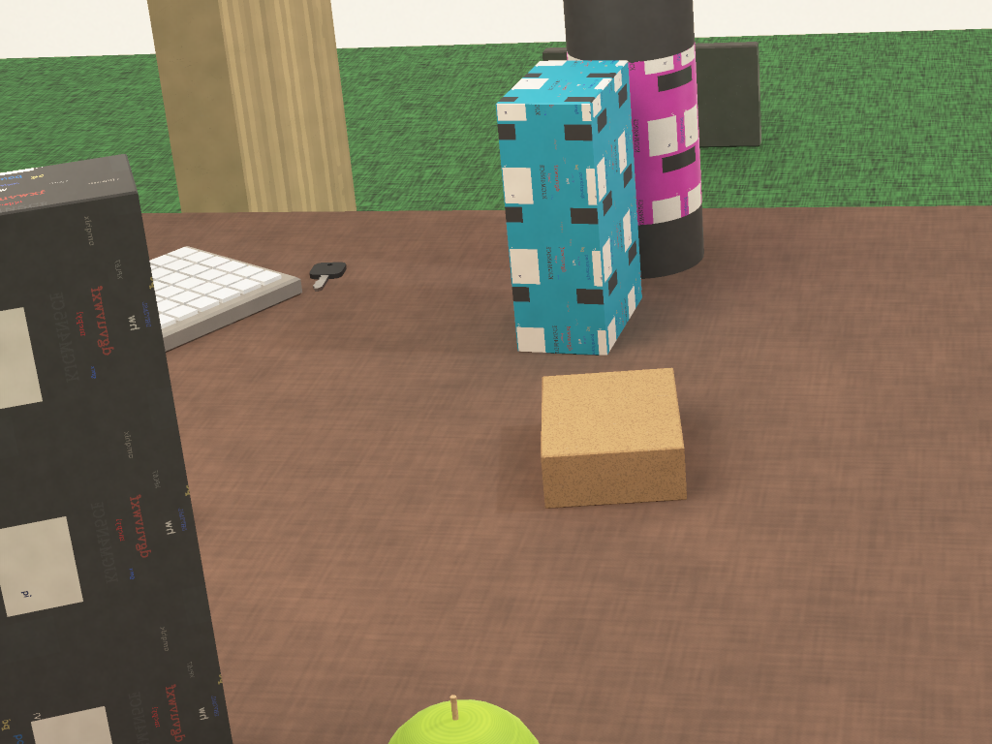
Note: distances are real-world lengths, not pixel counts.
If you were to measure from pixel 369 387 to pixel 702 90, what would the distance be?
339.3 cm

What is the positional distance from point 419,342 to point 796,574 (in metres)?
0.391

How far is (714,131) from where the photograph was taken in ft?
14.762

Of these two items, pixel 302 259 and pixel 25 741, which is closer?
pixel 25 741

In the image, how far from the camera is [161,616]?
0.755 metres

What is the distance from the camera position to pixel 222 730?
0.782 meters

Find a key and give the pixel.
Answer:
[325, 273]

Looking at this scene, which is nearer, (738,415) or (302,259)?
(738,415)

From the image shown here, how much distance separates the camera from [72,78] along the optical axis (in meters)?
5.686

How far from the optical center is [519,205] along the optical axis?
1.176 metres

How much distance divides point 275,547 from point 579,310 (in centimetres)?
28.6

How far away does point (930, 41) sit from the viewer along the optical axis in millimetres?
5229

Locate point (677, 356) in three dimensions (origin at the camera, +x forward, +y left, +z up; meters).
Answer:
(1.191, -0.115, 0.009)

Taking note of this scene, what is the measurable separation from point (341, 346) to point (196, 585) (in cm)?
51.1

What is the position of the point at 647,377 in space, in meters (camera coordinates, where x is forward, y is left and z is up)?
(1.088, -0.088, -0.003)

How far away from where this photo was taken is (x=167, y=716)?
0.773m

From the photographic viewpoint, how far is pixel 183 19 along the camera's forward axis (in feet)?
10.400

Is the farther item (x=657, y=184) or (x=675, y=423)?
(x=657, y=184)
